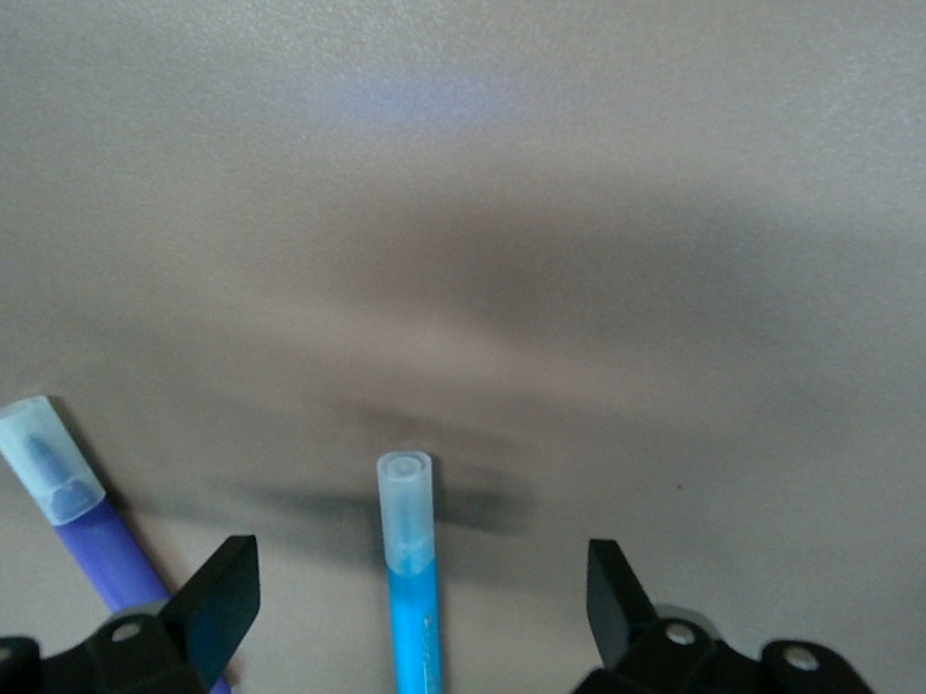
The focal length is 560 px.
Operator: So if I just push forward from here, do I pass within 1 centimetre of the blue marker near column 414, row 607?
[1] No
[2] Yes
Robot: 1
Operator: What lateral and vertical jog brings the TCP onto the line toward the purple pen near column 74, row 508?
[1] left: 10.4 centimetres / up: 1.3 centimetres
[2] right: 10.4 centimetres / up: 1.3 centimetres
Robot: 1
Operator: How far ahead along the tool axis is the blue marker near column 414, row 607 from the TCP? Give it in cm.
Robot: 0.8 centimetres
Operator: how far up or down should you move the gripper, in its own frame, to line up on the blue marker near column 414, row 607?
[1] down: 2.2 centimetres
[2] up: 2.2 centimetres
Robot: 1
